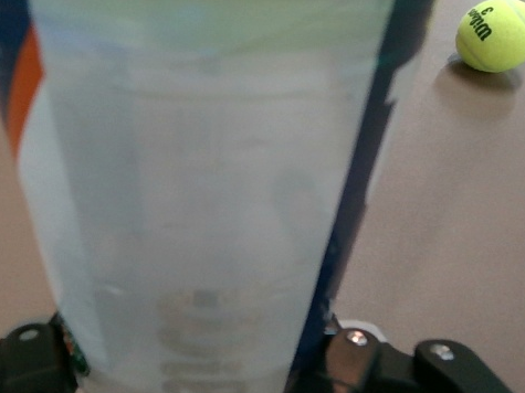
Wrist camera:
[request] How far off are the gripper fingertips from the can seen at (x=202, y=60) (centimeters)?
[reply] My estimate: 12.9 centimeters.
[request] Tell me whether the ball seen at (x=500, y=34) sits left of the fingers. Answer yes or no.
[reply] no
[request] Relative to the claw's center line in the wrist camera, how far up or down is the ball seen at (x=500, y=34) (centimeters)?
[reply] A correction of 14.1 centimeters up.
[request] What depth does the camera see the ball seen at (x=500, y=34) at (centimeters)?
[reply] Its depth is about 37.6 centimeters.
